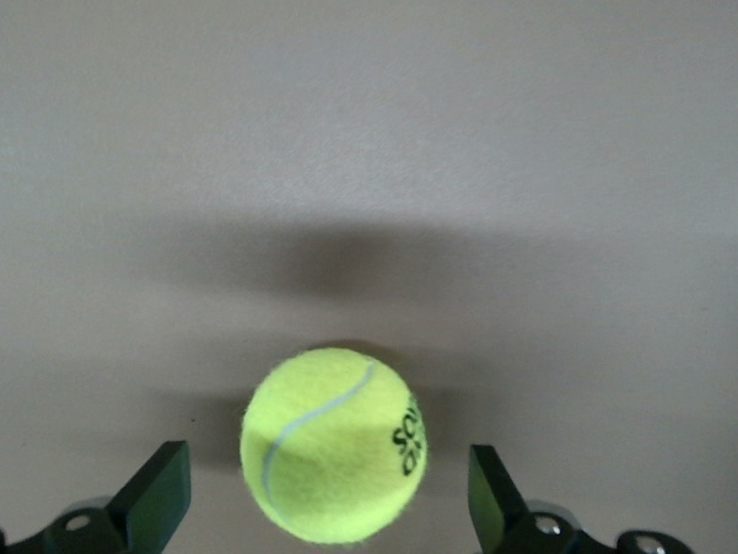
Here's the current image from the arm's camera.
Say the depth of the spot at <559, 112>. Answer in millimeters. Format: JSON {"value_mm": 198}
Please estimate how far the spot at <714, 195> lies from the tennis ball at <334, 444>. Answer in millimeters. Format: JSON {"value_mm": 188}
